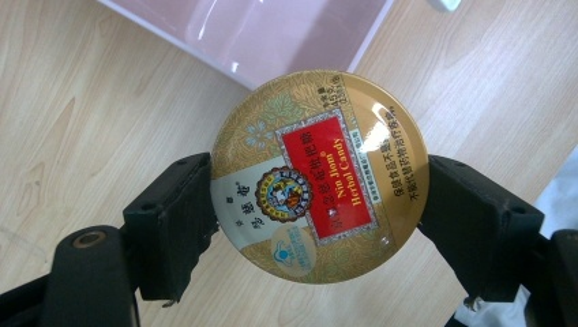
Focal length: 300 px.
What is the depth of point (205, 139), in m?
0.273
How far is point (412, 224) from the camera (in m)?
0.094
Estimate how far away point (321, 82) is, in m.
0.087
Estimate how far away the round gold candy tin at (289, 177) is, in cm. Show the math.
Actual size ≈ 6.8 cm
Edge pixels: (211, 177), (428, 177)
Apparent size = 428 - 211 = 217 px
Depth = focal length · actual size / apparent size = 300 · 6.8 / 217 = 9.4 cm
